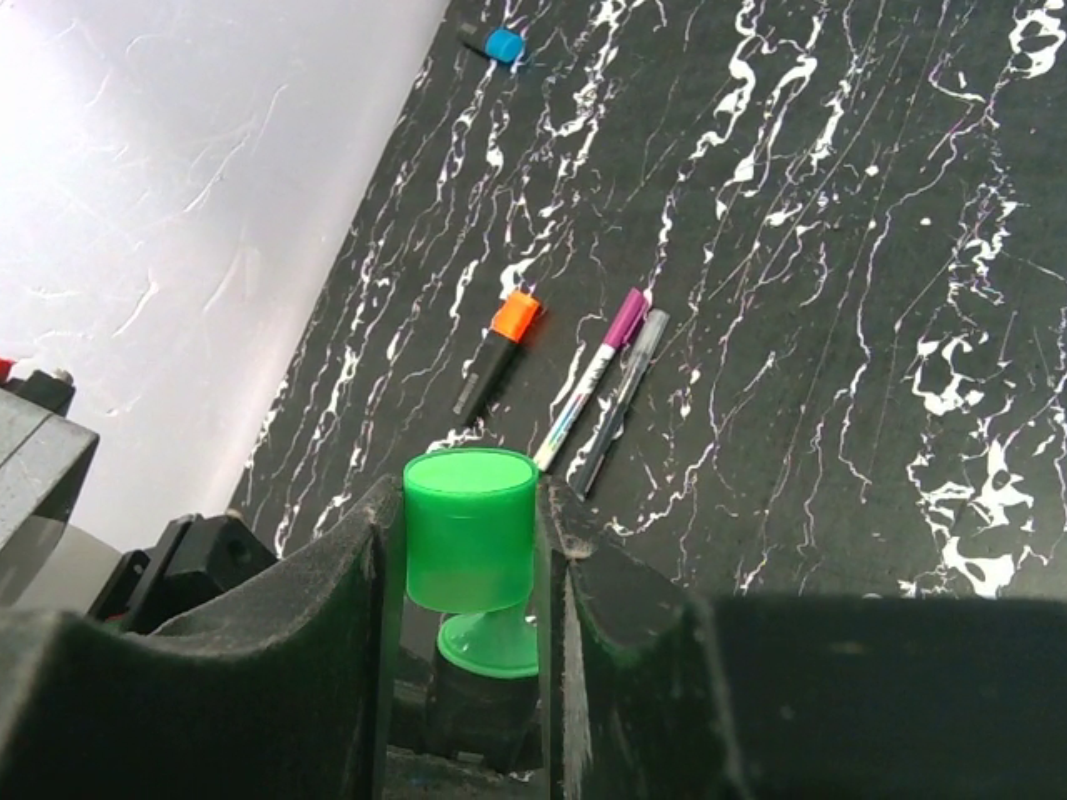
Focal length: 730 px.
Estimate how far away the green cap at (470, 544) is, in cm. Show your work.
True span ~ 3.2 cm
Endpoints: (470, 449), (470, 612)
Apparent span = 612 - 449 = 163 px
Depth = focal length * true span / apparent span = 730 * 3.2 / 163 = 14.3 cm
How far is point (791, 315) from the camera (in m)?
0.41
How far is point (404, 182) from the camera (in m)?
0.71
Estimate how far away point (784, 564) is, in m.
0.37
